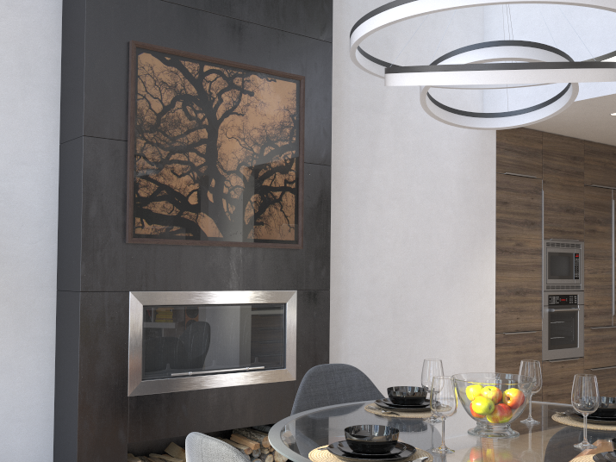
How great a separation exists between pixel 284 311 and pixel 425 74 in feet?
7.35

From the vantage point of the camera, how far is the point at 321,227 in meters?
4.48

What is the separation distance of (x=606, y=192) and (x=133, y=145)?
4.73 m

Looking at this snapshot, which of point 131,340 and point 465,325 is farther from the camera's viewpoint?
point 465,325

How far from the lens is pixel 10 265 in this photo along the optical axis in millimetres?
3721

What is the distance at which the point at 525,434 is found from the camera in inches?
98.4

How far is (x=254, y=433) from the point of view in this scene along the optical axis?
4.25 m

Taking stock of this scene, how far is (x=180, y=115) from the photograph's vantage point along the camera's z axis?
3.93 metres

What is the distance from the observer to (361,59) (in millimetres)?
2756

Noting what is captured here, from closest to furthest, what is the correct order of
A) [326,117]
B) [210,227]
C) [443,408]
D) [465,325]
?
1. [443,408]
2. [210,227]
3. [326,117]
4. [465,325]

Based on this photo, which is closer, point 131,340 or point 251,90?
point 131,340

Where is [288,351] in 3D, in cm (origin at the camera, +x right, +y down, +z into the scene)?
(-11, 68, 429)

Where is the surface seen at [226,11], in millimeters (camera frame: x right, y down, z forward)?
(-437, -1173, 4135)

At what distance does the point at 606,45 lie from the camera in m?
5.06

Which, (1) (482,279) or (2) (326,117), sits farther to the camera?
(1) (482,279)

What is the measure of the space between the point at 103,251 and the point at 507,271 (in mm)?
3443

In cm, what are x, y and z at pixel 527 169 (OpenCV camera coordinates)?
(179, -50, 619)

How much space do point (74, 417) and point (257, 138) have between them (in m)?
1.72

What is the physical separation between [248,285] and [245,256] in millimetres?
160

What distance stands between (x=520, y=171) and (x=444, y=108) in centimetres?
357

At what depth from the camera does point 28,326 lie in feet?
12.3

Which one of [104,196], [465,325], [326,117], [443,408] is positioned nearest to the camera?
[443,408]

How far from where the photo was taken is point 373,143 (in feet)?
17.0
